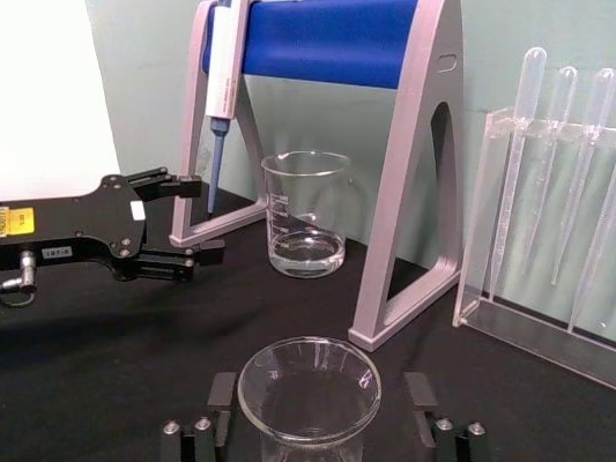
### what is distance of pixel (x=491, y=199) to the camera
Options: 38 cm | 57 cm
38 cm

### Range to pixel (x=128, y=399)?
Options: 33 cm | 9 cm | 17 cm | 64 cm
33 cm

### please estimate depth for pixel (x=563, y=267)
Options: 40 cm | 21 cm
40 cm

### Checking: how far is pixel (x=73, y=232) from my camera right now?
Options: 30 cm | 8 cm | 16 cm | 57 cm
30 cm

### closer one? pixel (x=338, y=104) / pixel (x=547, y=126)
Options: pixel (x=547, y=126) | pixel (x=338, y=104)
pixel (x=547, y=126)

### How far is pixel (x=45, y=415) from where the picture was taken?
Options: 61 cm | 31 cm
31 cm

### How far is pixel (x=128, y=399) from pixel (x=338, y=104)?
Options: 37 cm | 19 cm
37 cm

